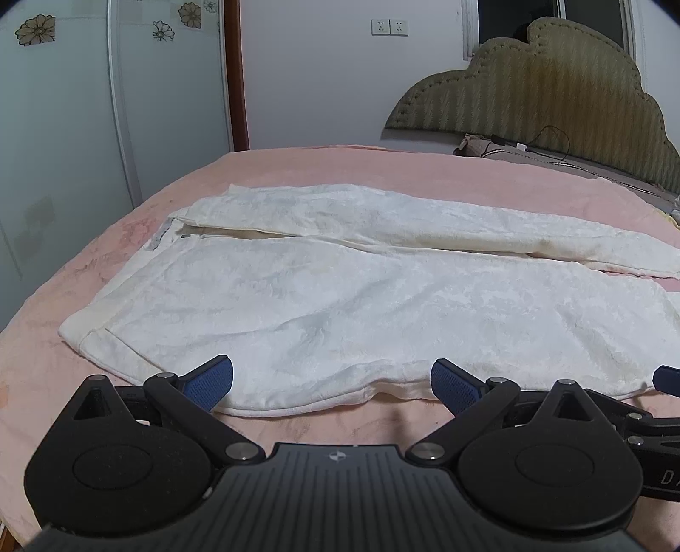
Which is nearer to the camera, would you say: point (x=342, y=170) or point (x=360, y=234)? Answer: point (x=360, y=234)
Report the point-to-point distance between point (x=585, y=323) and point (x=342, y=170). Round it. Write numbers in words. Answer: forty-eight centimetres
Checking: how far is point (x=442, y=274) from my camera right now? Round it. Write numbers in words. Answer: twenty-eight centimetres
